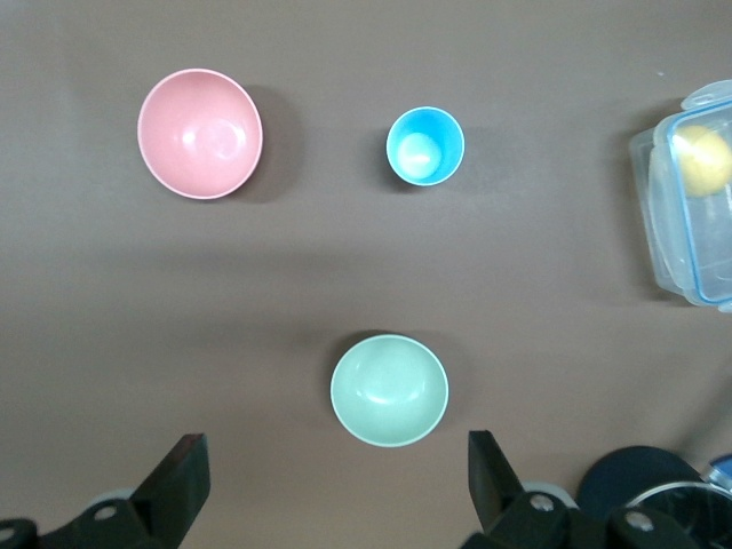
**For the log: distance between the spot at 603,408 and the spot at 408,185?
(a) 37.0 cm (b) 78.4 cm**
a

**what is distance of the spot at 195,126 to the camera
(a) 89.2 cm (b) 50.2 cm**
b

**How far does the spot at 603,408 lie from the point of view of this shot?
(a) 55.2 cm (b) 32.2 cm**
a

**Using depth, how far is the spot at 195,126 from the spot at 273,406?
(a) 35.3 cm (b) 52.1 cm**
a

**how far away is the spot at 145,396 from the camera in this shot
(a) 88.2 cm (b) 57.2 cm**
b

